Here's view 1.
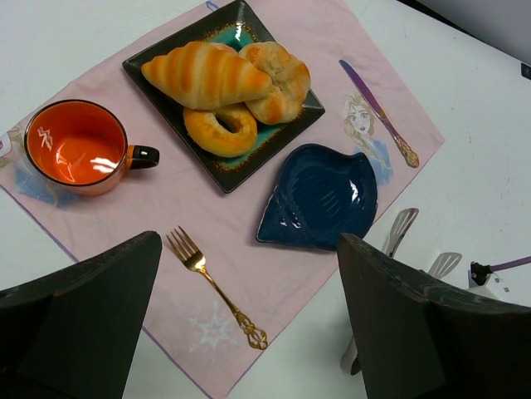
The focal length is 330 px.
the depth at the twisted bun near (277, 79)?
42.8 centimetres
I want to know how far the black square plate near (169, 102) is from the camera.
40.9 centimetres
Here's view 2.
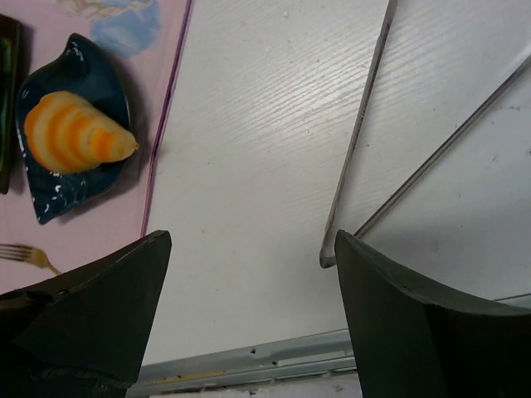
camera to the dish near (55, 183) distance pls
37.3 centimetres
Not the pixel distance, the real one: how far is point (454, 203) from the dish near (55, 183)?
41.2 centimetres
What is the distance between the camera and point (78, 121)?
30.0 centimetres
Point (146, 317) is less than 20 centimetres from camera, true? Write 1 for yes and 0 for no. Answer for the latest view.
1
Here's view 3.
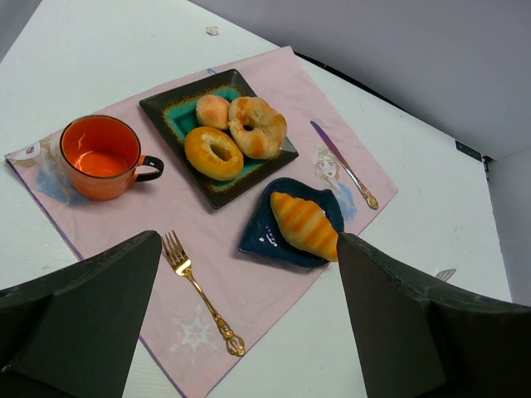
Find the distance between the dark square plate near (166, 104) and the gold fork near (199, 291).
29.7 centimetres
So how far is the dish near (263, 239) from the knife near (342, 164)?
26.8 centimetres
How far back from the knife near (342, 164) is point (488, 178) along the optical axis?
28.4 centimetres
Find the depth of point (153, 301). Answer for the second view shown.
13.0 centimetres
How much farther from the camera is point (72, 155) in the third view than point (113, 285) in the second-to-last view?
32.0 centimetres
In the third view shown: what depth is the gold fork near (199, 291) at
46.1 centimetres
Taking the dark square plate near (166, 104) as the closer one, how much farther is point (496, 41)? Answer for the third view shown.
13.7 centimetres
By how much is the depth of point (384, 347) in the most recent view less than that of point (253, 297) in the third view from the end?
34.3 centimetres
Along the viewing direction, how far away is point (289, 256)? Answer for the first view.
46.3 centimetres
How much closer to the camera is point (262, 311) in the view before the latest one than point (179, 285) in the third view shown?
11.6 centimetres
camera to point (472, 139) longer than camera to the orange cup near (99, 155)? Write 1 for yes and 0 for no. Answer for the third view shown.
1
